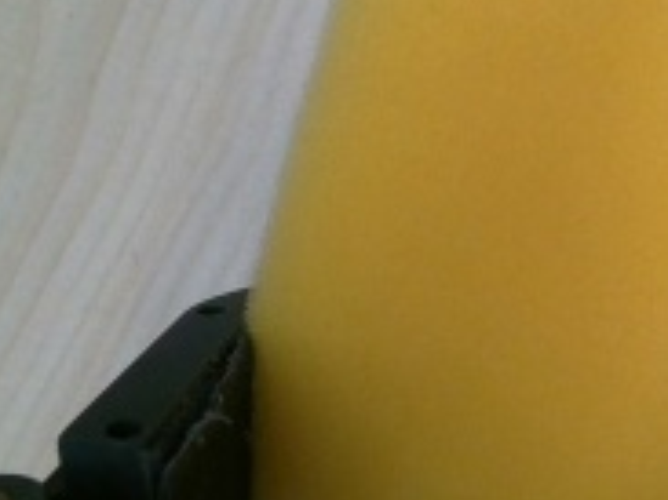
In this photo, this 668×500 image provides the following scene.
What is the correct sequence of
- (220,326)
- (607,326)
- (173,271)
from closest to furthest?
1. (607,326)
2. (220,326)
3. (173,271)

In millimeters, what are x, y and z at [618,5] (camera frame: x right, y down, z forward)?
(25, -22, 68)

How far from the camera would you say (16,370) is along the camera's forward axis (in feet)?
0.568

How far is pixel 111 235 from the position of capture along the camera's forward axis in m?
0.171

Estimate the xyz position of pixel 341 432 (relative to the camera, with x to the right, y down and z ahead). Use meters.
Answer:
(0.001, 0.017, 0.076)

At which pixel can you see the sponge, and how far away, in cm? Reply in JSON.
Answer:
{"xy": [636, 224], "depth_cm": 6.6}

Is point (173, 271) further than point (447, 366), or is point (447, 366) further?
point (173, 271)

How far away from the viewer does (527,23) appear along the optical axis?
0.232 feet

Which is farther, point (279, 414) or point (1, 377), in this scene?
point (1, 377)

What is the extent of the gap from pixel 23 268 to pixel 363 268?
0.119m

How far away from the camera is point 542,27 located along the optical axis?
0.070 m

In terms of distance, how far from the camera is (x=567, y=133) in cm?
6.9

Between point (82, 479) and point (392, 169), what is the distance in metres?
0.038

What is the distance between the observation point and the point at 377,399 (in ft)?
0.243

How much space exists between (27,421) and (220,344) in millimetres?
102

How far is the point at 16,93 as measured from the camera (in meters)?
0.184

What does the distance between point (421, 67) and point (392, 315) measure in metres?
0.023

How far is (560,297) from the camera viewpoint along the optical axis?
68mm
